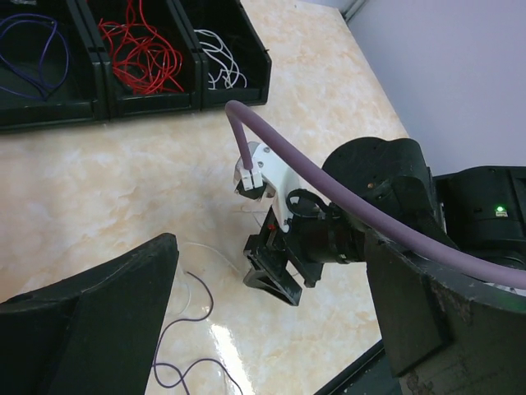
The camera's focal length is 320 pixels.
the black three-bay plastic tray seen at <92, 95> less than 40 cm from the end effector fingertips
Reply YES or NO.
YES
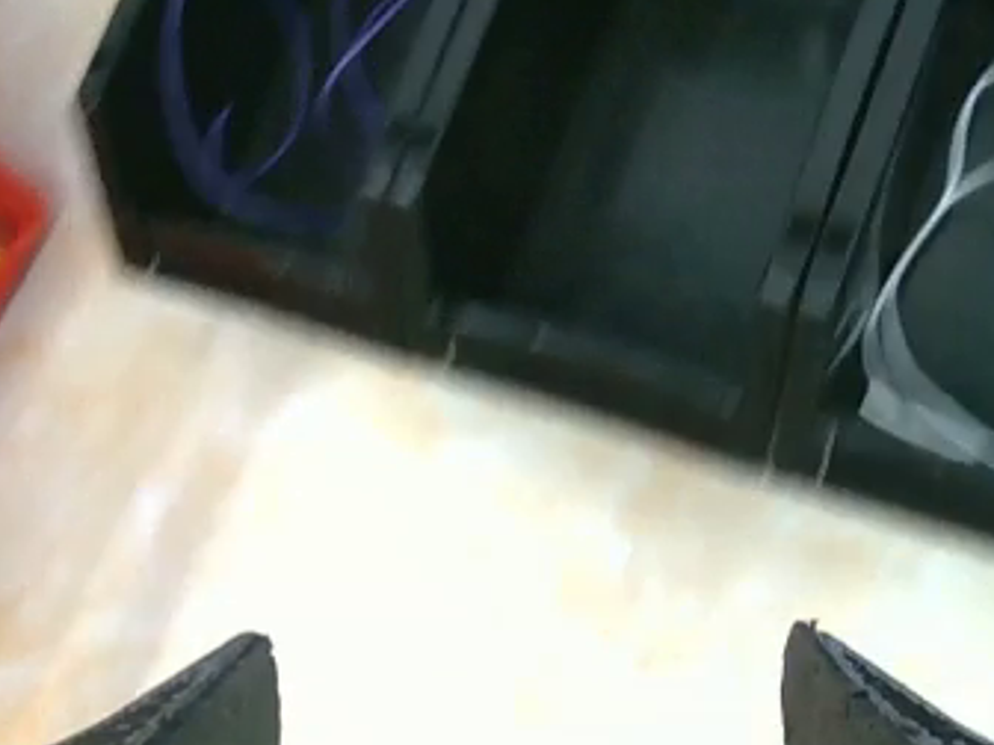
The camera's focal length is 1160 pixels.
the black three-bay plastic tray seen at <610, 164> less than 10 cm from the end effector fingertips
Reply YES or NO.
NO
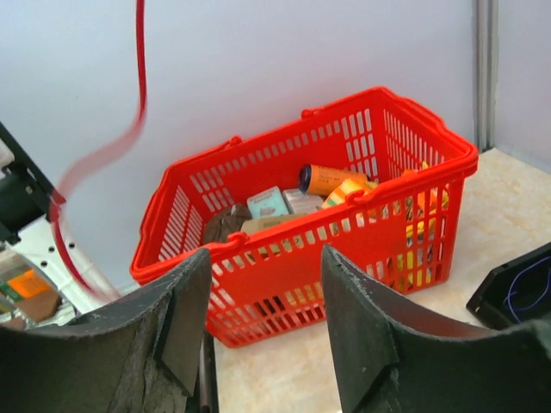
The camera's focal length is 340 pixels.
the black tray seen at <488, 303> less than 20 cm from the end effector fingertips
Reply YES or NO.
NO
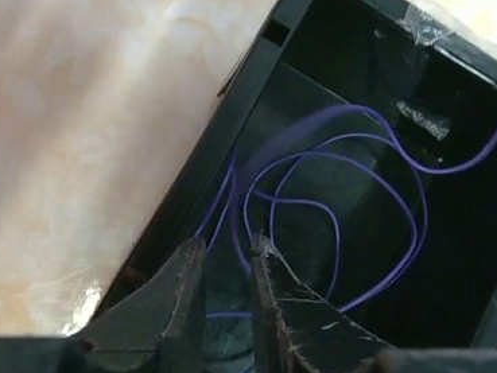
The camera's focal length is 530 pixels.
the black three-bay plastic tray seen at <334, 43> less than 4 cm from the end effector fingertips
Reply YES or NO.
NO
